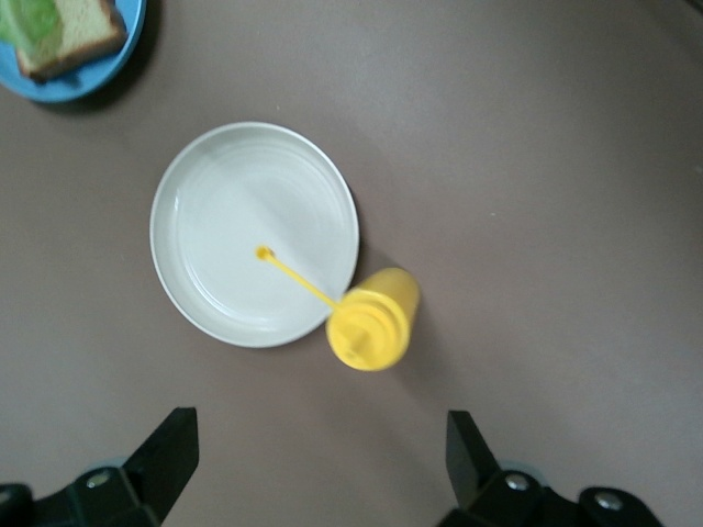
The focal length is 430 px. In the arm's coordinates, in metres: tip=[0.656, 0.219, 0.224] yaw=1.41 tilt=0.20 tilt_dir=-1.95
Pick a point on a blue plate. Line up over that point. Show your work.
Blue plate: at (77, 82)
Where the gripper would land: (358, 364)
Offset right in the picture ≈ -0.303 m
Offset up in the picture ≈ 0.222 m
Picture right, in the arm's axes = (cos(yaw), sin(yaw)) = (cos(1.41), sin(1.41)) = (0.160, 0.987)
Picture up, in the arm's axes = (-sin(yaw), cos(yaw)) = (-0.987, 0.160)
Move = offset right * picture right + offset up * picture up = -0.303 * (0.160, 0.987) + 0.222 * (-0.987, 0.160) = (-0.268, -0.264) m
New position = tip + move = (0.656, 0.219) + (-0.268, -0.264) = (0.388, -0.045) m
Length of the move = sqrt((-0.268)^2 + (-0.264)^2) = 0.376 m
Lined up before moving (within 0.02 m)? 0.376 >= 0.02, so no
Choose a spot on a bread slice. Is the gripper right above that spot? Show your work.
Bread slice: at (93, 32)
Where the gripper would land: (358, 364)
Offset right in the picture ≈ -0.271 m
Offset up in the picture ≈ 0.262 m
Picture right, in the arm's axes = (cos(yaw), sin(yaw)) = (cos(1.41), sin(1.41)) = (0.160, 0.987)
Picture up, in the arm's axes = (-sin(yaw), cos(yaw)) = (-0.987, 0.160)
Move = offset right * picture right + offset up * picture up = -0.271 * (0.160, 0.987) + 0.262 * (-0.987, 0.160) = (-0.302, -0.226) m
New position = tip + move = (0.656, 0.219) + (-0.302, -0.226) = (0.354, -0.007) m
Length of the move = sqrt((-0.302)^2 + (-0.226)^2) = 0.377 m
Lined up (within 0.02 m)? 0.377 >= 0.02, so no
